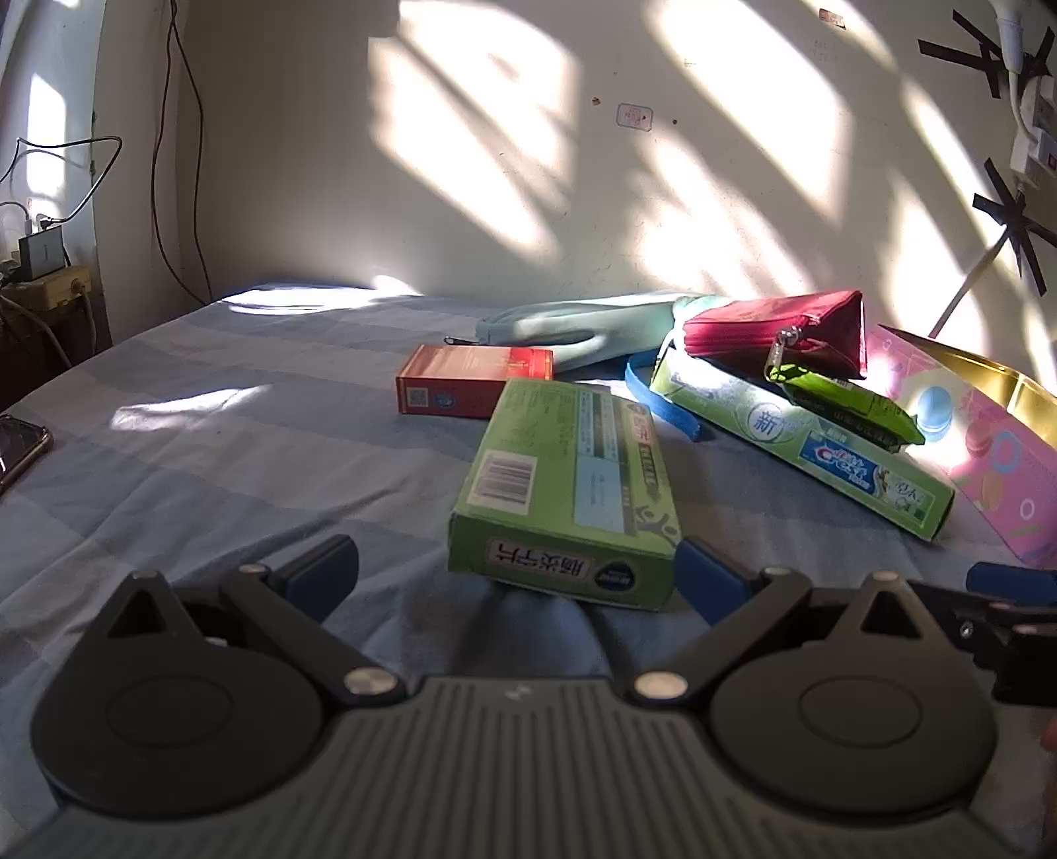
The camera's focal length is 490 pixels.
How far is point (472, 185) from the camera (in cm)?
45.3
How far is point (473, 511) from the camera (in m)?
0.154
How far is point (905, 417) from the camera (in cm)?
19.6
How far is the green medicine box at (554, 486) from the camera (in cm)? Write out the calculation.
Real size ≈ 7.7 cm
Opposite edges: (470, 468), (676, 512)
Apparent size = √((676 − 470)² + (512 − 468)²) = 211 px
Distance = focal length × real size ÷ apparent size = 490 × 7.7 ÷ 211 = 17.9 cm
